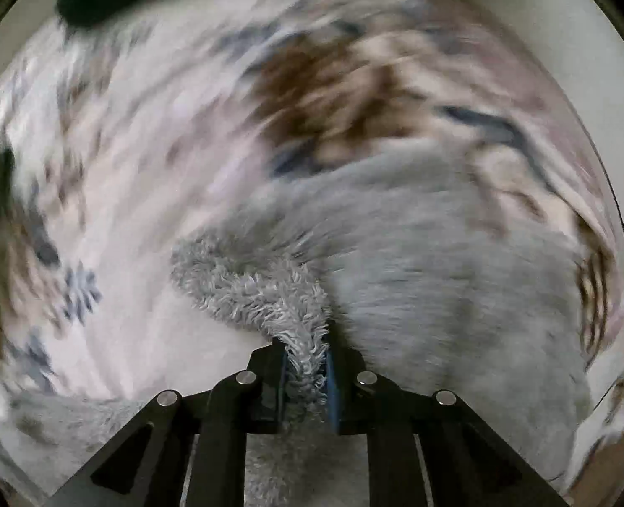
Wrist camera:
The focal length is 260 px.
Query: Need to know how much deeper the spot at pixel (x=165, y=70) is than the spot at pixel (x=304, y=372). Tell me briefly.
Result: Looks like 8.3cm.
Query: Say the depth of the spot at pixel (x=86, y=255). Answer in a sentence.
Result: The depth is 15.4cm.
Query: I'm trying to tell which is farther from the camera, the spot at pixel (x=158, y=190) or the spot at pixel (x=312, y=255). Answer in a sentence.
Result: That would be the spot at pixel (x=158, y=190).
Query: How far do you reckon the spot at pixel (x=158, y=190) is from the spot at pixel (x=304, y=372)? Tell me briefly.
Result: Roughly 15.2cm.
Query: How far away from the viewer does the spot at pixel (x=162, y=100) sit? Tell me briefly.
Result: Roughly 17.1cm.
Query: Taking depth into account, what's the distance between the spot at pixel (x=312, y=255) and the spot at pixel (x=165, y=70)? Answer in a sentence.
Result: I'd say 23.6cm.
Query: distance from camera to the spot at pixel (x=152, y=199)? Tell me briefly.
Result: About 15.3cm from the camera.
